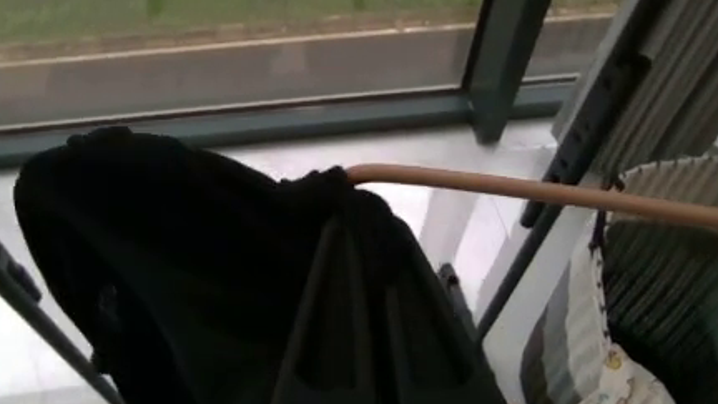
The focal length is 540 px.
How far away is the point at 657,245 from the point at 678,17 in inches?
19.09

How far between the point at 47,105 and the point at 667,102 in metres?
1.529

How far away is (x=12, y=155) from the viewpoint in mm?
1319

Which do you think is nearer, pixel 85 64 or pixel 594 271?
pixel 594 271

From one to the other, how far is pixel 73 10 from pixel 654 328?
1.444 m

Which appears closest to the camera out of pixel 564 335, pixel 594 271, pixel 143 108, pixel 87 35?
pixel 594 271

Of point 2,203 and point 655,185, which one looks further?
point 2,203

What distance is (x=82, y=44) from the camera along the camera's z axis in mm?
1244

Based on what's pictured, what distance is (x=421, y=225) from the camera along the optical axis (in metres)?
1.362

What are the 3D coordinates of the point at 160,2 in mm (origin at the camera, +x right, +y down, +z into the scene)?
(-453, -452, 1215)

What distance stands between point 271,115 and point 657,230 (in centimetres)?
94.7

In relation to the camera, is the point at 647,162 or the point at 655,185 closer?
the point at 655,185

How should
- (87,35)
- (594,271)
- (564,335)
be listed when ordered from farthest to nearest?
(87,35) > (564,335) > (594,271)

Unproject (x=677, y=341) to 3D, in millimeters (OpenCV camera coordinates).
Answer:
(640, 284, 1122)

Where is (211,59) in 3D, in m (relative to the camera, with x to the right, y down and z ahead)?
(-0.372, -0.358, 1.351)

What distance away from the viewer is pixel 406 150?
1516 mm

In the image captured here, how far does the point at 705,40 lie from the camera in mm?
1228

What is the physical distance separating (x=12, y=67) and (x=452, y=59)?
3.672ft

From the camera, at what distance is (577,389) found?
81.2 cm

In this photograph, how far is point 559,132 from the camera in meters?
1.543

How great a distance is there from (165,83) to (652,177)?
1.109m

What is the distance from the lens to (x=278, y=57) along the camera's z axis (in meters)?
1.390

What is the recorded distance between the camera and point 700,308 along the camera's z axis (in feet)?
3.524
